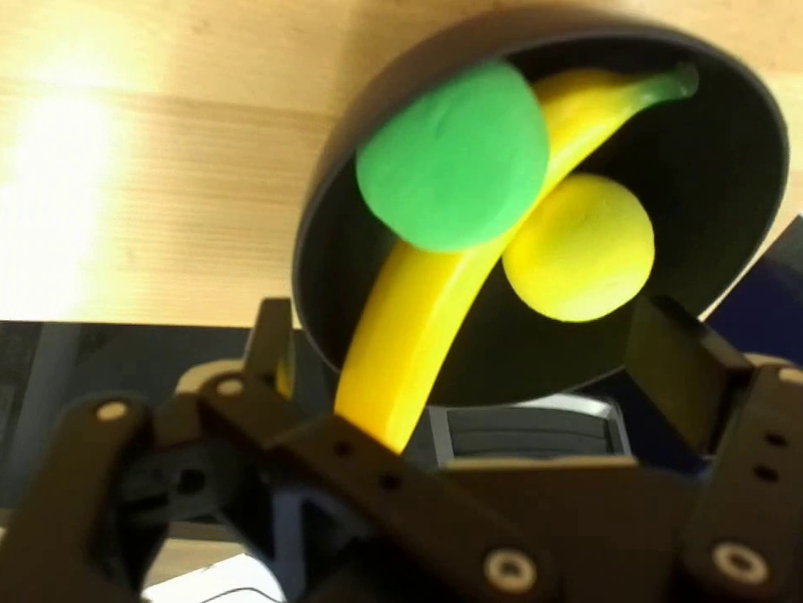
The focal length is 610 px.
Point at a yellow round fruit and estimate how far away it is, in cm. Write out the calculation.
Location: (581, 246)
Endpoints: (537, 312), (632, 193)
Size in the image = √((632 - 537)² + (312 - 193)²) = 152 px
Actual size ≈ 5.5 cm
Distance from the camera = focal length × actual size / size in the image = 610 × 5.5 / 152 = 22.1 cm
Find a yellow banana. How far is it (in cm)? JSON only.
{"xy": [405, 336], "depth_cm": 21.9}
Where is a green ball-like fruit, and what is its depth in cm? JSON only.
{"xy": [457, 159], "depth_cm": 18.4}
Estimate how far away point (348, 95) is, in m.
0.23
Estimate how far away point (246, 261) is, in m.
0.28
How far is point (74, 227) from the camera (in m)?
0.25
